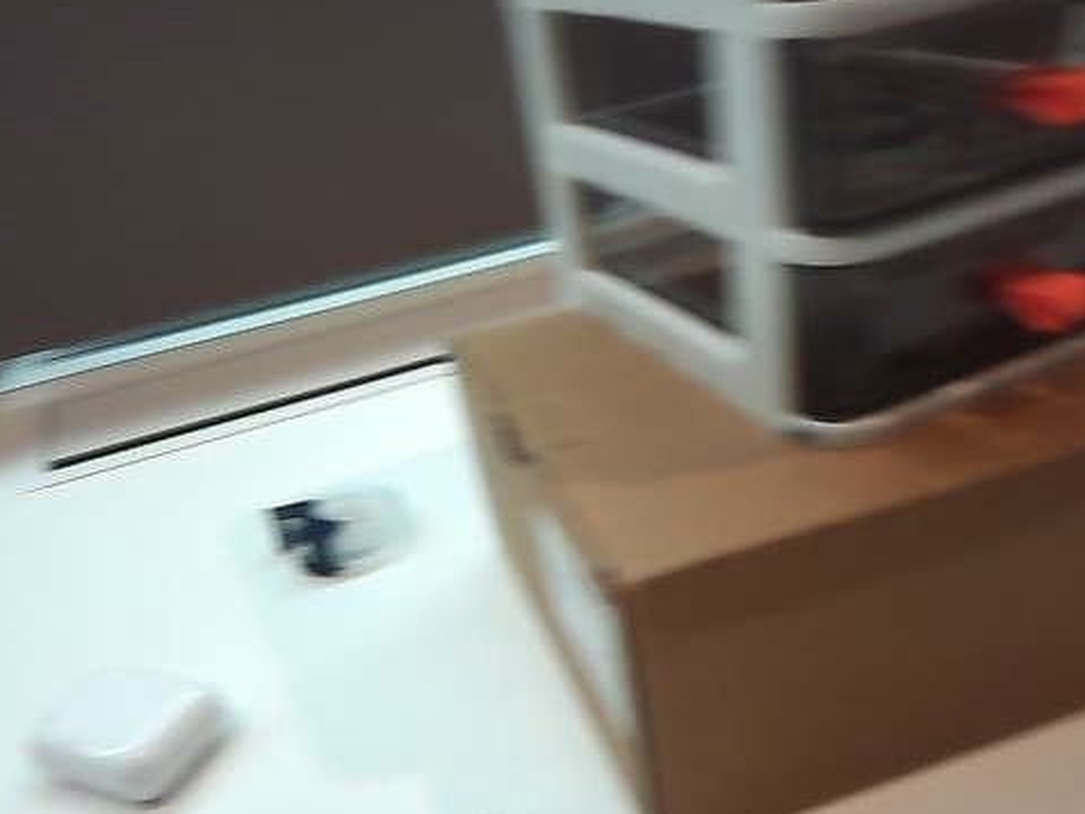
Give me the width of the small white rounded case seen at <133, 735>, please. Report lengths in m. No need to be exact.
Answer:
Close to 0.05m.
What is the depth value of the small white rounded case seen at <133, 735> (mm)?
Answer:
Maybe 309mm.
